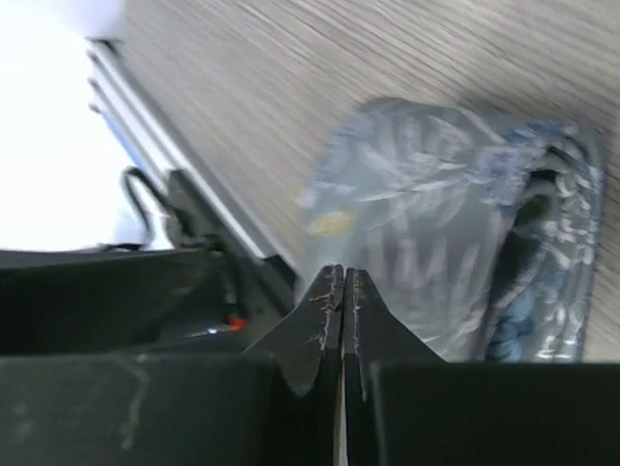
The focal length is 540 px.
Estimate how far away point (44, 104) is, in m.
0.544
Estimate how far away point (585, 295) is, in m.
0.177
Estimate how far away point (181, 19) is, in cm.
36.9
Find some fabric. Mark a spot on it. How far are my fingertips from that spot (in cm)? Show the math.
Where the fingertips would meet: at (345, 279), depth: about 14.9 cm
Fabric: at (467, 209), depth: about 13.7 cm
Forward = object depth - fingertip depth = 13.7 - 14.9 = -1.2 cm
Right of the fingertips: about 3.1 cm
Down from the fingertips: about -1.9 cm
Distance = sqrt(forward^2 + right^2 + down^2) = sqrt((-1.2)^2 + 3.1^2 + (-1.9)^2) = 3.8 cm
